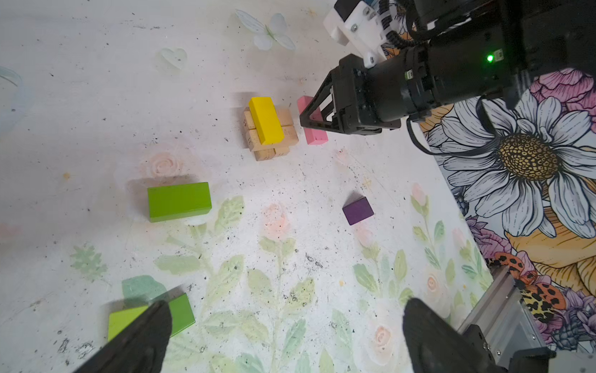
- Does the table located at column 66, row 120 lie farther from the camera than the spot at pixel column 238, row 79? True or false?
- False.
- How much deeper does the spot at pixel column 506, row 266 sit in the image than the spot at pixel column 292, row 256 in cm? No need to be exact. Reply in plain English.
- The spot at pixel column 506, row 266 sits 27 cm further back.
- Looking at this photo, would you say the spot at pixel column 306, row 61 is nearer to the camera than the lime brick located at column 179, row 201? True or false?
- False.
- Farther one, the spot at pixel column 213, row 280 or the spot at pixel column 465, row 332? Reply in plain English.
- The spot at pixel column 465, row 332 is further away.
- Measure the straight-line distance from the table located at column 66, row 120 to the lime brick located at column 179, row 201. Measure in cm. No need to be exact. Reply in plain English.
- 15 cm
